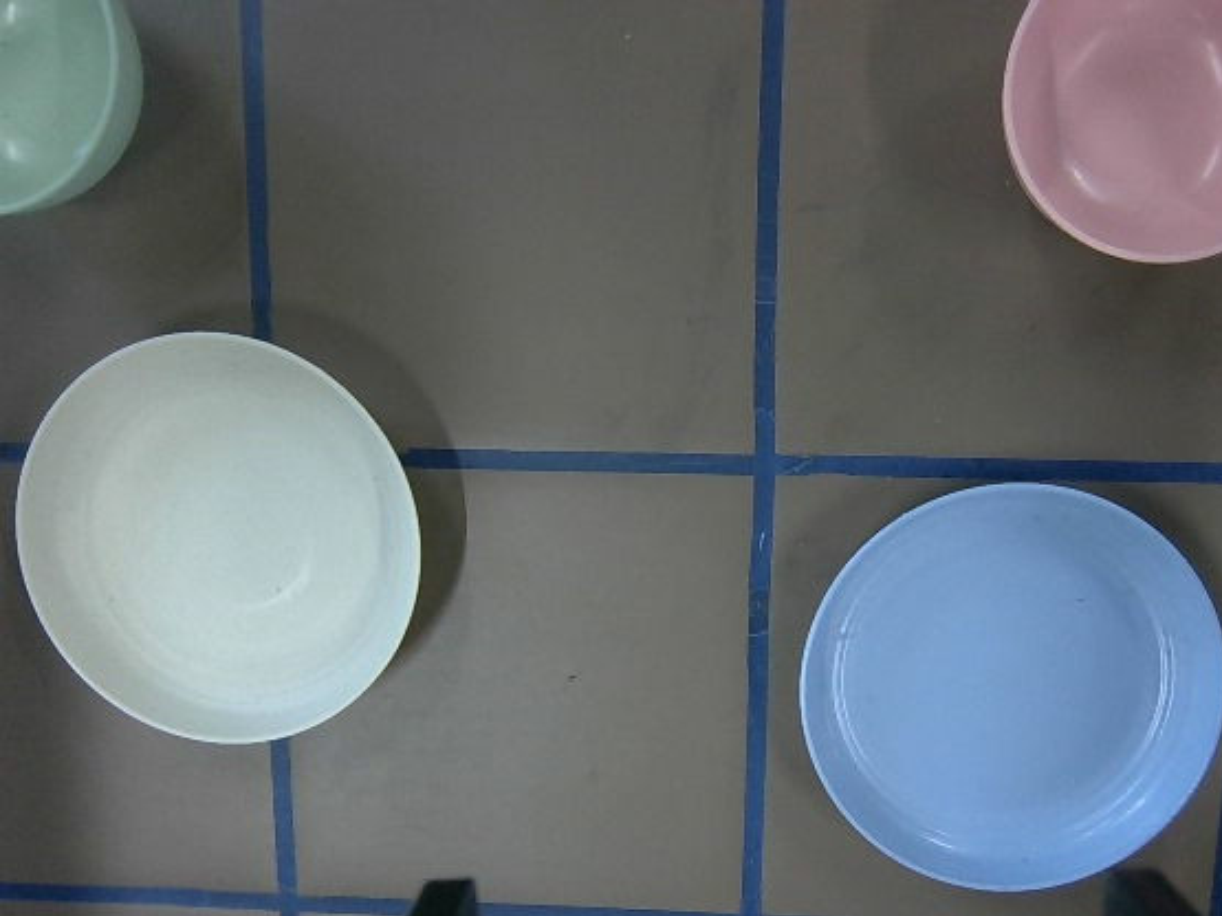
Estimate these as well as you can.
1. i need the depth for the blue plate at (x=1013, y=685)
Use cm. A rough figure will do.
Close to 50cm.
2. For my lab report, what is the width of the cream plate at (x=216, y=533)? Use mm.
Close to 198mm.
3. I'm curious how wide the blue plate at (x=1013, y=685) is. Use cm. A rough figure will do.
Best guess: 20cm.
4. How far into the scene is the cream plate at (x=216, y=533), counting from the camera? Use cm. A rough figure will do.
About 51cm from the camera.
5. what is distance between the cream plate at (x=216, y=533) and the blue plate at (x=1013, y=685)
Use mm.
The distance is about 401mm.
